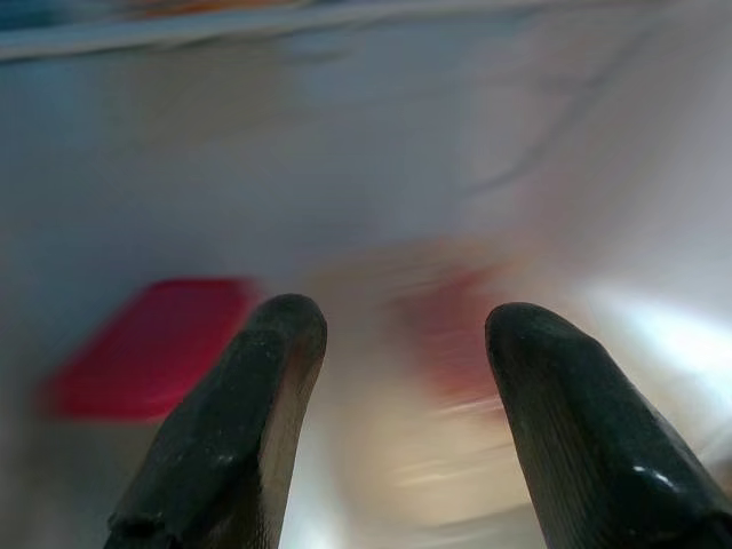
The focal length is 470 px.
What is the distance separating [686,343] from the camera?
0.275m

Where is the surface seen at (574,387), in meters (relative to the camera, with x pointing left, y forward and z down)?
(-0.029, 0.066, 0.016)

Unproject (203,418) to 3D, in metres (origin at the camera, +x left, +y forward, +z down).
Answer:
(0.022, 0.061, 0.019)

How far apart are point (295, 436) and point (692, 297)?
286mm

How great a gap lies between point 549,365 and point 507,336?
18 mm

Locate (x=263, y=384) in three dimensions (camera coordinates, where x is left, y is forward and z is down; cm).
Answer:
(1.5, 6.5, 1.5)

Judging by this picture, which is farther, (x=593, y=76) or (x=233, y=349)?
(x=593, y=76)

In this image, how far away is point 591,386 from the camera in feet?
0.214

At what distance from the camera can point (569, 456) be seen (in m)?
0.064

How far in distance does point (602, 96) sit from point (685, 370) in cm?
16.9

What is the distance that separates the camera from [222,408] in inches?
2.42

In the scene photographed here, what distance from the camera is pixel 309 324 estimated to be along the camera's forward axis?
87mm

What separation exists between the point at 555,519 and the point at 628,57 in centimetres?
27.8

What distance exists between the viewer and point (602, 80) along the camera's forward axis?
0.281 metres

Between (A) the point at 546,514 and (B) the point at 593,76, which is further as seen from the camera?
(B) the point at 593,76

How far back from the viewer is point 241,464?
0.185 ft

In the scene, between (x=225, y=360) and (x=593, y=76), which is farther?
(x=593, y=76)

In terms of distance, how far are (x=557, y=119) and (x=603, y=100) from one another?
3.6 cm

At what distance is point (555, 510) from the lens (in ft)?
0.231

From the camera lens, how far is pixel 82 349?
0.202m
